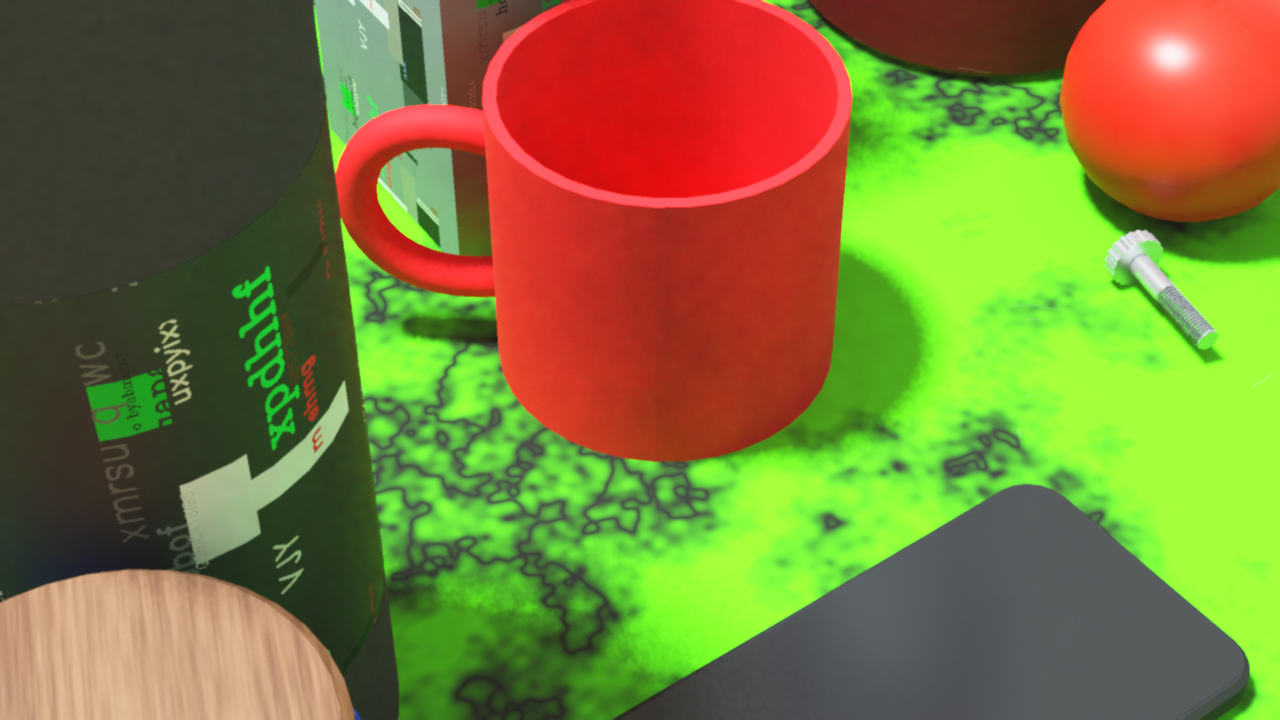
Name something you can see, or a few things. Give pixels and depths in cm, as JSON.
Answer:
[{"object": "mug", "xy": [636, 276], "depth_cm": 47.7}]

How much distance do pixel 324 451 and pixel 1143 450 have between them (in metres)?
0.218

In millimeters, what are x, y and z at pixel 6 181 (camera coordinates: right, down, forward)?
(-88, -25, 310)

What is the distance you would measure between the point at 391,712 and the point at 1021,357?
0.183 meters

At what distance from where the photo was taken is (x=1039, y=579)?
47.9cm

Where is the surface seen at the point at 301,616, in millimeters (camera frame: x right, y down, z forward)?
(-61, 46, 399)

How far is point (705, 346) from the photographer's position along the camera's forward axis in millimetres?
492

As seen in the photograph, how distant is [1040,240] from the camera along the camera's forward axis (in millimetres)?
573

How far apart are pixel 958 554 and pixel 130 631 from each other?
0.203m

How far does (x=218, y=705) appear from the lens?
336 mm

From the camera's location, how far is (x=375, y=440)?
1.711 feet

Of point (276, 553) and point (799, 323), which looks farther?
point (799, 323)

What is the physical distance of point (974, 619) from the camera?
0.471 meters

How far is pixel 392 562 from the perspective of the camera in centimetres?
49.4

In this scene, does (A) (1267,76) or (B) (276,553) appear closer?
(B) (276,553)

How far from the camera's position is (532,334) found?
0.507m

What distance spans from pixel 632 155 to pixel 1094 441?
0.435 feet

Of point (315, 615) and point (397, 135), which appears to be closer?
point (315, 615)
